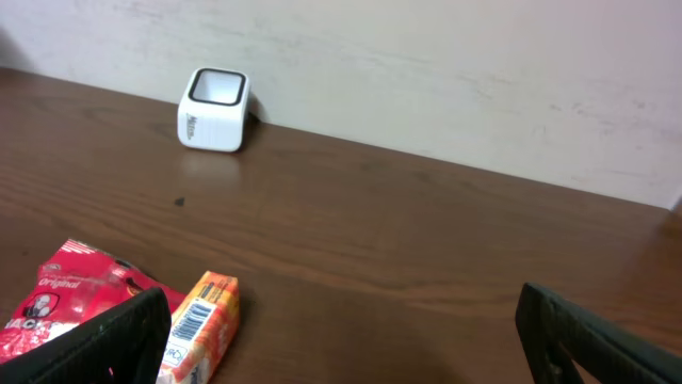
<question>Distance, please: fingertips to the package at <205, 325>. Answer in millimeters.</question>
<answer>~147 mm</answer>
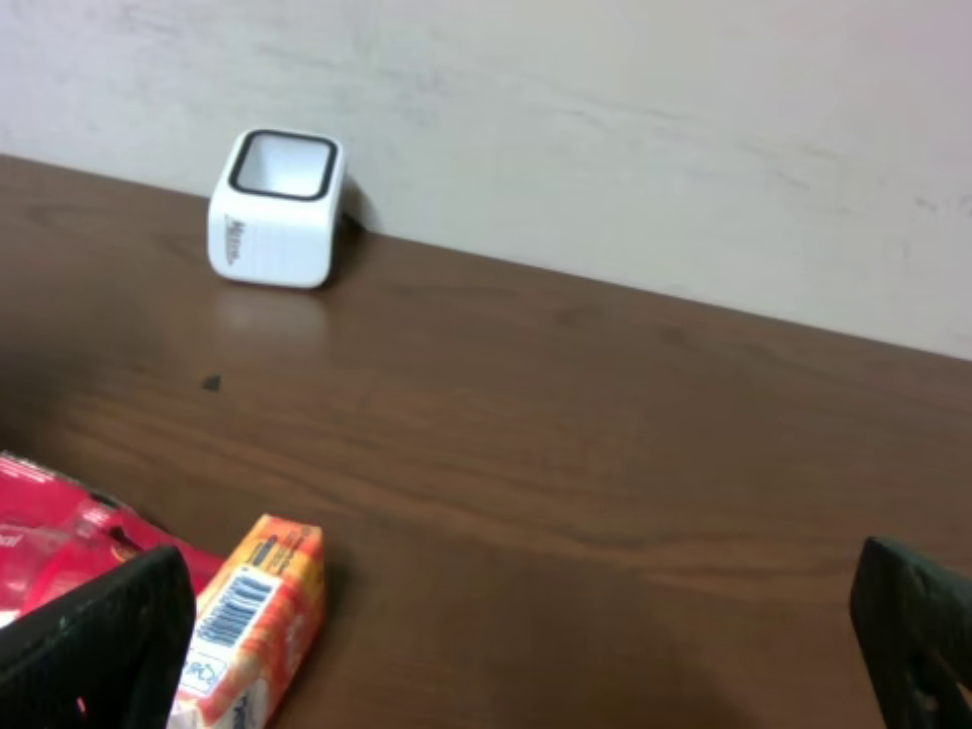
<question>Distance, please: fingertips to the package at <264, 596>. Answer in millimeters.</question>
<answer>~150 mm</answer>
